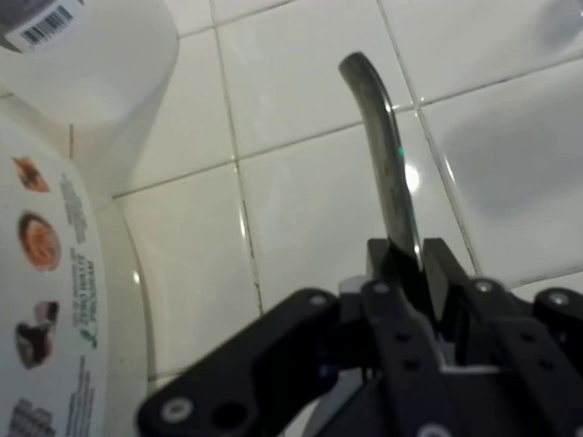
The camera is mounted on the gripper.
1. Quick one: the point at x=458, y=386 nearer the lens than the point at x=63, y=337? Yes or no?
yes
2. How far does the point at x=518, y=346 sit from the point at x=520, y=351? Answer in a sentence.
distance from the point at x=520, y=351 to the point at x=518, y=346 is roughly 2 mm
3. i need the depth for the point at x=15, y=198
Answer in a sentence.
The point at x=15, y=198 sits 171 mm from the camera.
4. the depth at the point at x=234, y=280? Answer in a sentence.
The point at x=234, y=280 is at a depth of 247 mm.
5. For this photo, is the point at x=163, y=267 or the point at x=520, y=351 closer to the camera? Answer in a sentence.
When the point at x=163, y=267 and the point at x=520, y=351 are compared by distance to the camera, the closer is the point at x=520, y=351.
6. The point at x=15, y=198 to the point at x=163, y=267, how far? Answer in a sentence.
Between the point at x=15, y=198 and the point at x=163, y=267, the distance is 101 mm.
